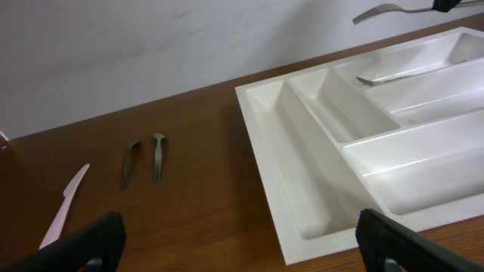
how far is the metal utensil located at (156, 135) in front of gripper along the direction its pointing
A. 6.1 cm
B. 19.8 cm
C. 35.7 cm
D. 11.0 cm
C
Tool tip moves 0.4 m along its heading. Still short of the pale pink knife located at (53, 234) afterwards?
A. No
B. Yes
A
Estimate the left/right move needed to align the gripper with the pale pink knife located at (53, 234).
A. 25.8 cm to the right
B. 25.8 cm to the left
B
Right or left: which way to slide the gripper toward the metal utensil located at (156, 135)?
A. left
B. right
A
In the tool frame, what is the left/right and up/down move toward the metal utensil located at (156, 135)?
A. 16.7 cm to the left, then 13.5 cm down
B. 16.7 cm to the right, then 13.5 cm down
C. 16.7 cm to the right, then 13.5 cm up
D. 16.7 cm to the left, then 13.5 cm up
A
